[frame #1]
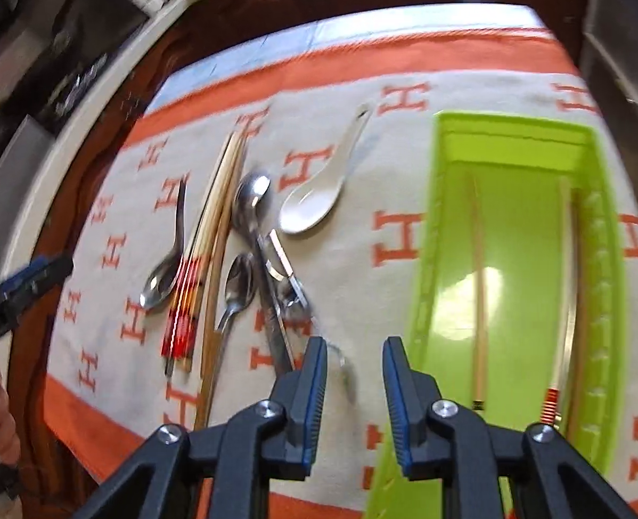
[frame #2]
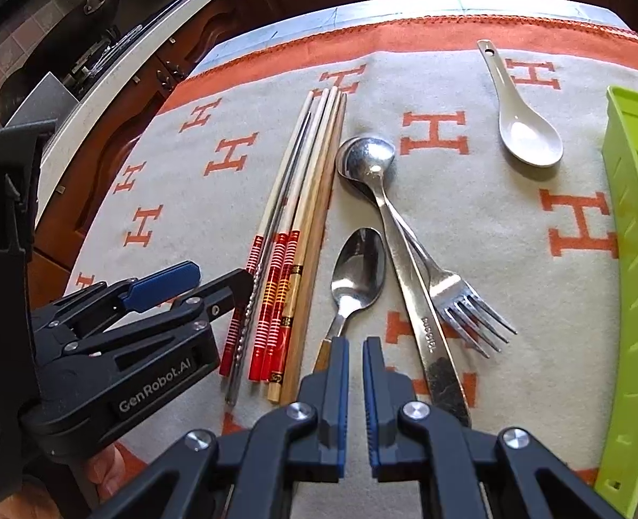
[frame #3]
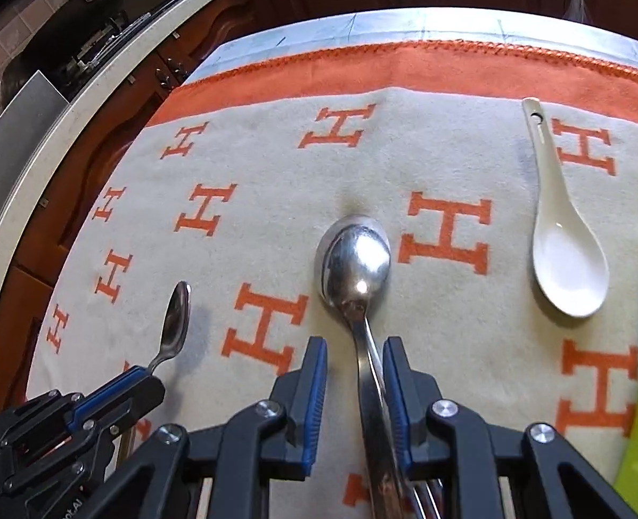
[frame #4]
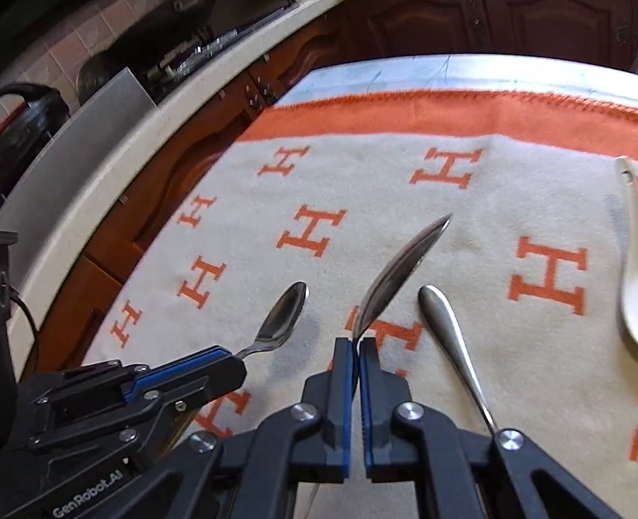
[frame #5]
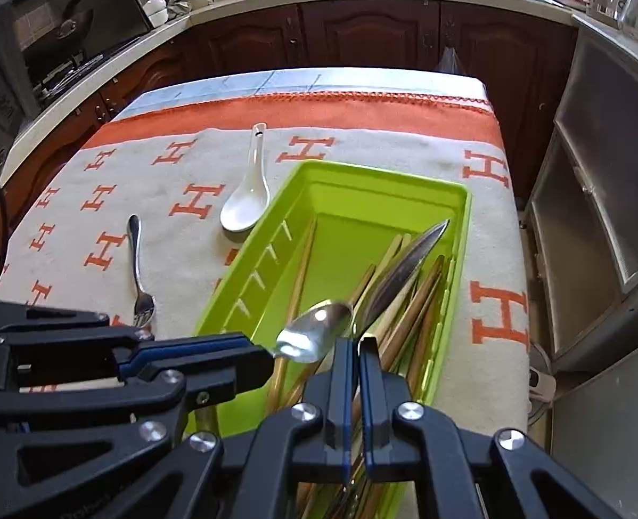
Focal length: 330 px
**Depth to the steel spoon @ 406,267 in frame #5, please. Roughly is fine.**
Around 130 millimeters.

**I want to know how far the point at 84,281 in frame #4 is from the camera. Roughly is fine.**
It's about 362 millimeters away.

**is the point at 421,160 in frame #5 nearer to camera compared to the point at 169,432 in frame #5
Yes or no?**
no

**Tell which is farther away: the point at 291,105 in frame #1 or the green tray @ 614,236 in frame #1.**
The point at 291,105 in frame #1 is the more distant one.

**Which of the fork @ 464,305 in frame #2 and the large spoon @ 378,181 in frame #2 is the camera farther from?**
The large spoon.

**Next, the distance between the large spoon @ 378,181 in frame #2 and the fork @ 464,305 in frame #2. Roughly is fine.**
The distance is about 85 millimeters.

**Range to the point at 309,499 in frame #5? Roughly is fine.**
Approximately 130 millimeters.

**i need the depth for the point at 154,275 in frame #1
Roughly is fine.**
Roughly 292 millimeters from the viewpoint.

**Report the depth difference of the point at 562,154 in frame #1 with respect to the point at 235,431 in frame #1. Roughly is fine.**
The point at 562,154 in frame #1 is farther by 108 millimeters.

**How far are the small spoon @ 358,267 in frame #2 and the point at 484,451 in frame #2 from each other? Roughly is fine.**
My estimate is 116 millimeters.

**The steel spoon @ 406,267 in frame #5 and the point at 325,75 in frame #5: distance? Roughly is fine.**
Close to 411 millimeters.

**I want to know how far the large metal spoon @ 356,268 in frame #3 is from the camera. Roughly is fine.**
154 millimeters, roughly.

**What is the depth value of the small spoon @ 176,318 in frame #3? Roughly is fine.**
Somewhere near 164 millimeters.

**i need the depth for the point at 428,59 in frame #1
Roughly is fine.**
It's roughly 289 millimeters from the lens.

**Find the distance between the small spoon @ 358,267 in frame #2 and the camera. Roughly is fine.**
I'd estimate 168 millimeters.

